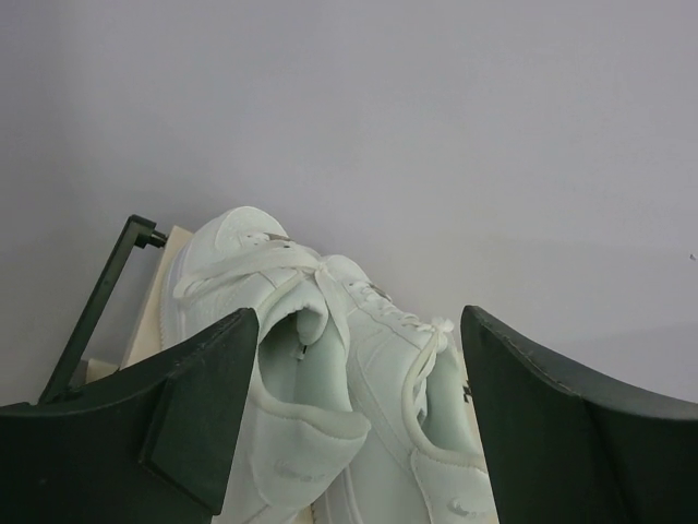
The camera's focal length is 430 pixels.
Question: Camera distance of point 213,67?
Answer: About 368 millimetres.

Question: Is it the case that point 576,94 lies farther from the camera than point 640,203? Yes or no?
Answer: no

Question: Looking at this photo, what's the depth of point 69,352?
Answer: 329 millimetres, roughly.

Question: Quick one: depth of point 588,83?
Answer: Somewhere near 400 millimetres.

